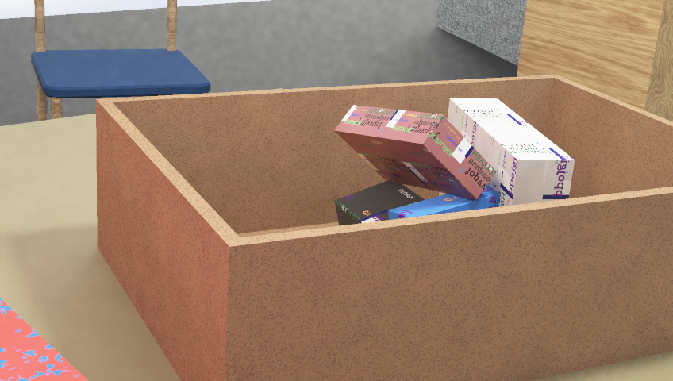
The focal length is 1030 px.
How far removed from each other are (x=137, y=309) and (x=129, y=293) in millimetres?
29

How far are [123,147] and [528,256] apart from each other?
401 mm

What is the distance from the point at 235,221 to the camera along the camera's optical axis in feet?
3.92

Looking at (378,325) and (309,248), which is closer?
(309,248)

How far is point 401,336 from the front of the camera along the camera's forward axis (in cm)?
85.3

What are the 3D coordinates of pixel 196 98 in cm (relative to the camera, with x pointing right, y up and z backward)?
(-15.2, 9.9, -112.0)

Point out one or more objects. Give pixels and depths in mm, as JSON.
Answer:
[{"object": "box", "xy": [416, 150], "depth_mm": 988}]

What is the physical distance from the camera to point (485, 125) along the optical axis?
1.07m

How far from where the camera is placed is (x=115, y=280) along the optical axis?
1.07 m

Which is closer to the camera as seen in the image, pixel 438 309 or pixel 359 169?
pixel 438 309

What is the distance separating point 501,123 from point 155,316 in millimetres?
410

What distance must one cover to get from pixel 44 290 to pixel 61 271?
0.05 meters

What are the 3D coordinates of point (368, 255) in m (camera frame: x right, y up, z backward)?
(0.025, -0.051, -0.810)

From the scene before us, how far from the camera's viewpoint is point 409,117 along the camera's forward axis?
1.01 meters

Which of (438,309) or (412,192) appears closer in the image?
(438,309)

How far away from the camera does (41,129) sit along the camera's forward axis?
4.986 ft

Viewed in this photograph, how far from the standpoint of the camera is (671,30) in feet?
7.27

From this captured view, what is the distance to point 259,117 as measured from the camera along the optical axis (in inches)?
45.72
